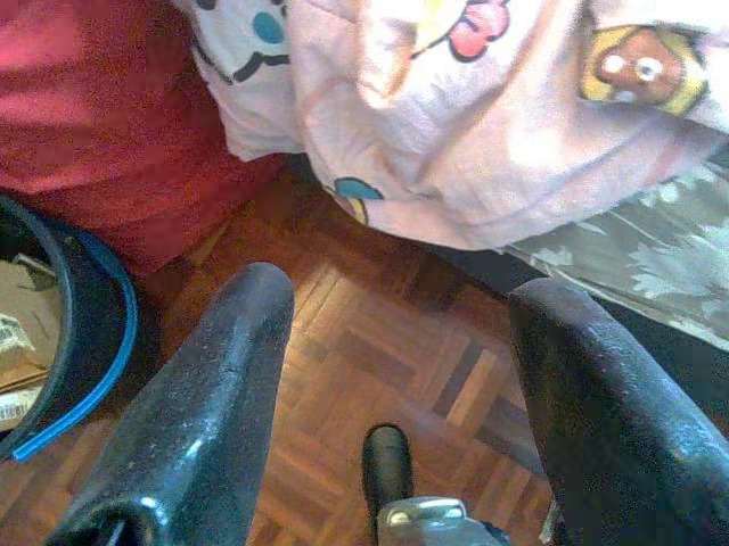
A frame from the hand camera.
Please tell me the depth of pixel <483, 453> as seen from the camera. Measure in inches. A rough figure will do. 26in.
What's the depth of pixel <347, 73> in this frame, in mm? 335mm.
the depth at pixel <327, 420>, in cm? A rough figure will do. 65cm.
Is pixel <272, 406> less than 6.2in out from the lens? Yep.
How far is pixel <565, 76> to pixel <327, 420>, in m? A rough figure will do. 0.53m.
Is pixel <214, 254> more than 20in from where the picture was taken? Yep.
